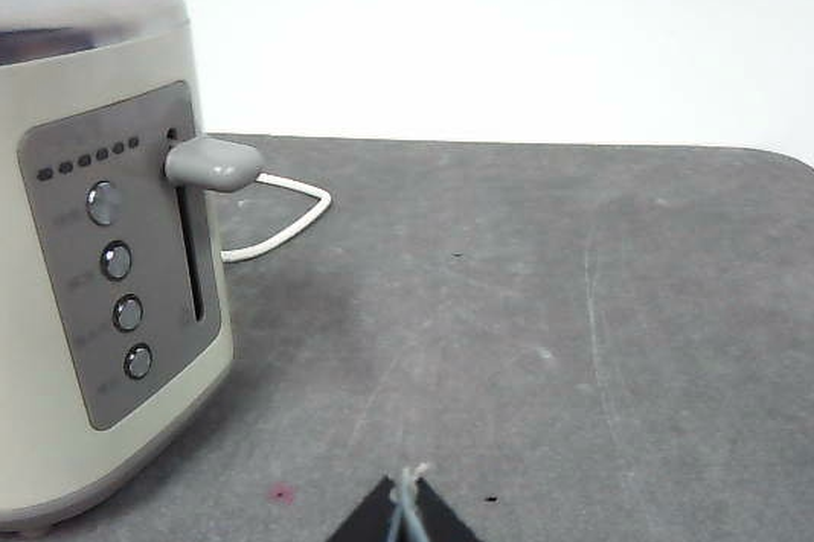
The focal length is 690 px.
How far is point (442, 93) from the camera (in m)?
0.710
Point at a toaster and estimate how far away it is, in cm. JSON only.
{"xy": [75, 340], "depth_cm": 22.6}
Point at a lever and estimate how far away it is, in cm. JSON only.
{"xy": [205, 162], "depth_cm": 24.2}
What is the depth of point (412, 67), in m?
0.698
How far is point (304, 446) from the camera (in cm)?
31.2
